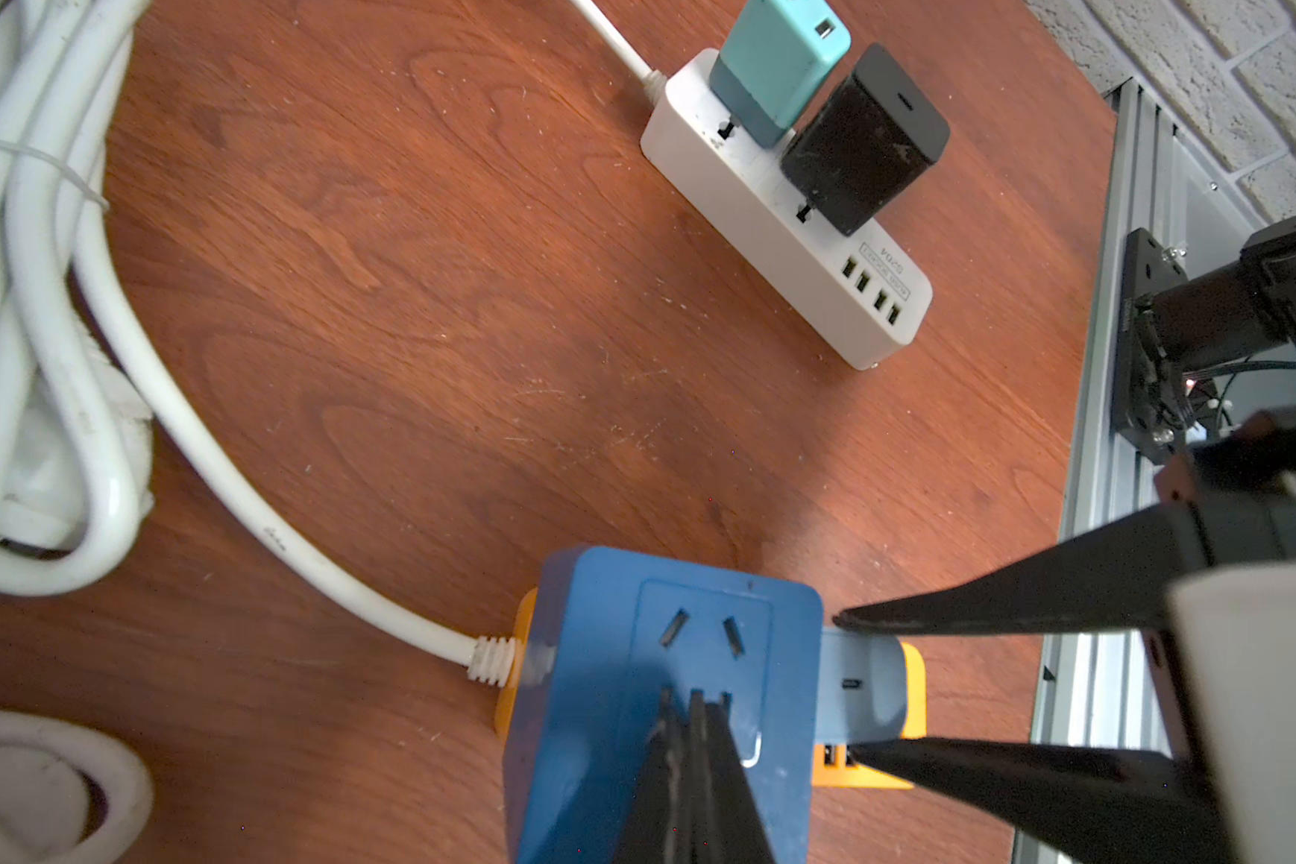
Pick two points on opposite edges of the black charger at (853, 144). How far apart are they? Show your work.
Physical size ≈ 4.4 cm
Opposite edges: (821, 108), (897, 194)
Apparent size = √((897 − 821)² + (194 − 108)²) = 115 px
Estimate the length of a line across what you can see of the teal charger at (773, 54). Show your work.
Physical size ≈ 4.0 cm
Opposite edges: (734, 25), (819, 87)
Apparent size = √((819 − 734)² + (87 − 25)²) = 105 px
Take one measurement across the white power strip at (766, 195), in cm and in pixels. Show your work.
Physical size ≈ 15.0 cm
Opposite edges: (664, 86), (906, 344)
Apparent size = √((906 − 664)² + (344 − 86)²) = 354 px
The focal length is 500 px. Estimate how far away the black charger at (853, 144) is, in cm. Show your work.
Depth = focal length × physical size ÷ apparent size = 500 × 4.4 ÷ 115 = 19.1 cm
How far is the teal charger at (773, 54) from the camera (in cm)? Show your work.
Depth = focal length × physical size ÷ apparent size = 500 × 4.0 ÷ 105 = 19.0 cm
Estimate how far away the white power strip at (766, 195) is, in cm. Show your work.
Depth = focal length × physical size ÷ apparent size = 500 × 15.0 ÷ 354 = 21.2 cm
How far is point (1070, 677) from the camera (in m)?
0.28
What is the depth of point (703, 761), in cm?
7.4
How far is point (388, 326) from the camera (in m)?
0.17
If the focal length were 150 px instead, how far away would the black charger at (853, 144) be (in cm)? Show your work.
Depth = focal length × physical size ÷ apparent size = 150 × 4.4 ÷ 115 = 5.7 cm
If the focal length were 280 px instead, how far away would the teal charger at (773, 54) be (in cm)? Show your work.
Depth = focal length × physical size ÷ apparent size = 280 × 4.0 ÷ 105 = 10.7 cm
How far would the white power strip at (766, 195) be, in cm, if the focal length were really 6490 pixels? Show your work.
Depth = focal length × physical size ÷ apparent size = 6490 × 15.0 ÷ 354 = 275.0 cm
